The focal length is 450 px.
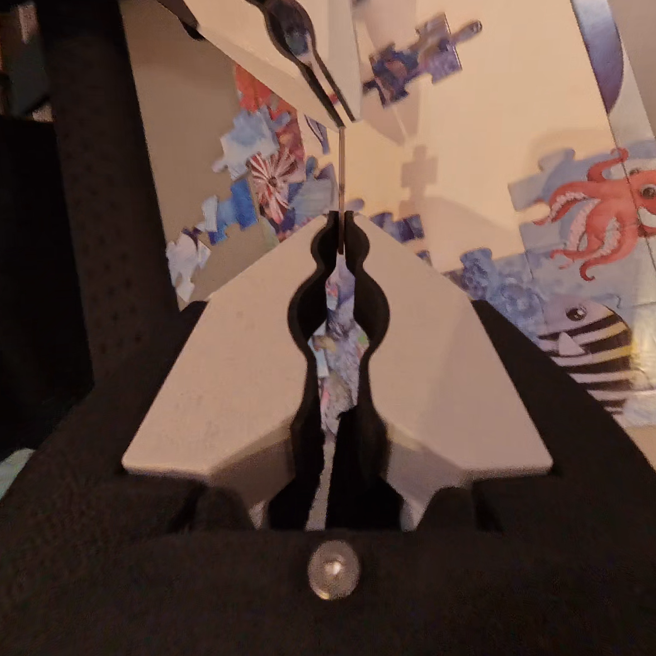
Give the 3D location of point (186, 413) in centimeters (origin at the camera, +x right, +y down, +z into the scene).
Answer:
(-2.2, 1.3, 7.5)

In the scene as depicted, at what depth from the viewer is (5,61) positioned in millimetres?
1340

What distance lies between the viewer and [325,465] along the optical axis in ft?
0.948

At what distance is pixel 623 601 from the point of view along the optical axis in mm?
52

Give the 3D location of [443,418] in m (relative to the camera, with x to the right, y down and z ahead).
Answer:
(0.018, 0.013, 0.074)

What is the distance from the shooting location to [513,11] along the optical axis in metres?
0.196

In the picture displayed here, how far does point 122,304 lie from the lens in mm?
354

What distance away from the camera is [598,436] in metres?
0.071

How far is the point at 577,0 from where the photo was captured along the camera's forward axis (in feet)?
0.594

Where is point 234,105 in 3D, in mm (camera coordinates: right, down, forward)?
(-67, -159, 298)

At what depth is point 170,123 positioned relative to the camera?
335 mm

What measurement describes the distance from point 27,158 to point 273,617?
46.8 centimetres

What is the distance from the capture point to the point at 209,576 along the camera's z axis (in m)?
0.054
